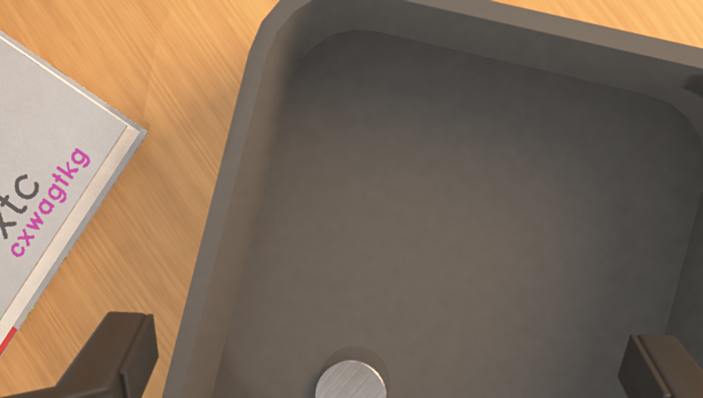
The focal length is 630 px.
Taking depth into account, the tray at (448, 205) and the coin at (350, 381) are 60 millimeters apart.
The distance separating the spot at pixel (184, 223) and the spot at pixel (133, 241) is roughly 17 millimeters.
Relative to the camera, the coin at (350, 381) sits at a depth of 188 millimeters.
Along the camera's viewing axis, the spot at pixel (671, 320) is 181 millimeters out.
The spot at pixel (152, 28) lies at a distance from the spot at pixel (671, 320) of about 179 millimeters.
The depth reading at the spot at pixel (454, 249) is 188 millimeters.
